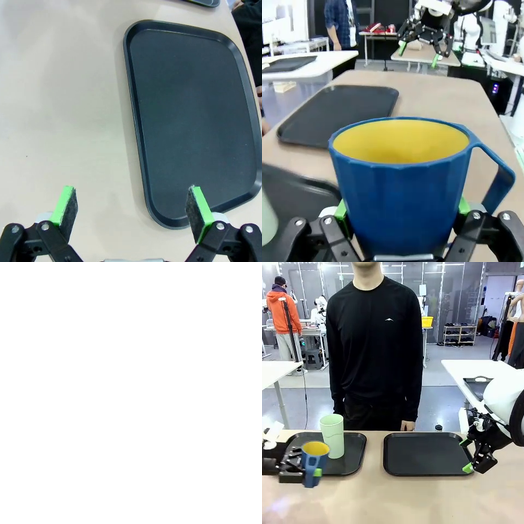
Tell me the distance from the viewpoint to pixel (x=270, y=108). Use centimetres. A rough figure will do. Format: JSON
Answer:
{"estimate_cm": 261}
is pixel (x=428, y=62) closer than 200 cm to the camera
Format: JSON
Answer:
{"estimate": true}
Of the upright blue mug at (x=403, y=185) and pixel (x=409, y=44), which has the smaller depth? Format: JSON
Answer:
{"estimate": "upright blue mug at (x=403, y=185)"}
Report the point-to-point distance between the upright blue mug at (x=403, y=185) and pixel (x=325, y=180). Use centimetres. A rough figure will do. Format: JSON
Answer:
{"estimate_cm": 26}
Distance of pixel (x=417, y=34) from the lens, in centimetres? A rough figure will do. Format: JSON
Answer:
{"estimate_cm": 49}
